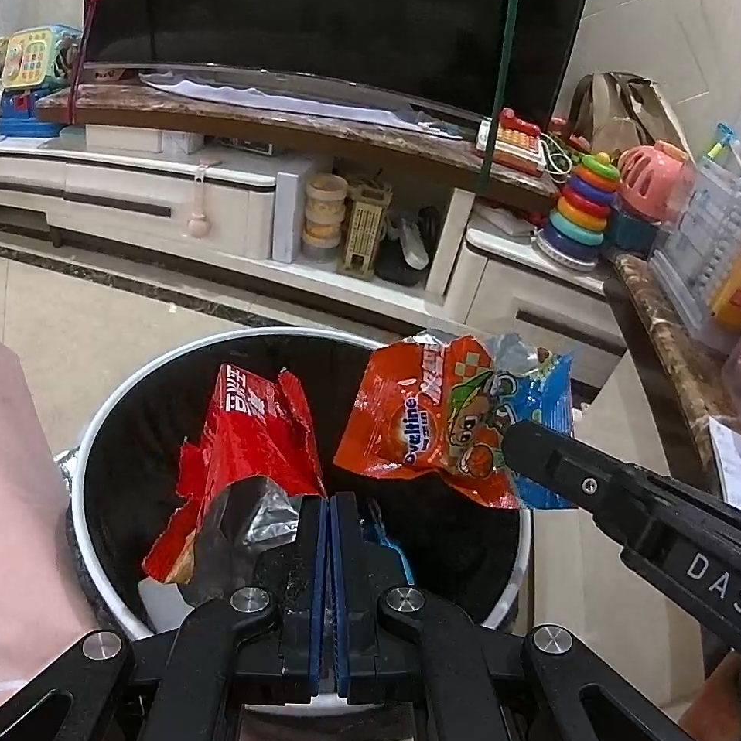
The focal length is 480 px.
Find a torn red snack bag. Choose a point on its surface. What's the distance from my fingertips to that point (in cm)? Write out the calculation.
Where the fingertips would meet: at (320, 511), depth ≈ 13.1 cm
Torn red snack bag: at (436, 406), depth ≈ 16.1 cm
Forward = object depth - fingertip depth = 16.1 - 13.1 = 3.0 cm
Right of the fingertips ≈ 4.0 cm
Down from the fingertips ≈ -2.8 cm
Distance = sqrt(forward^2 + right^2 + down^2) = sqrt(3.0^2 + 4.0^2 + (-2.8)^2) = 5.7 cm
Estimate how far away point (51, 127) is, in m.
1.034
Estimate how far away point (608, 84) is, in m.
0.773
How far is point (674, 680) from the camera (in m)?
0.317
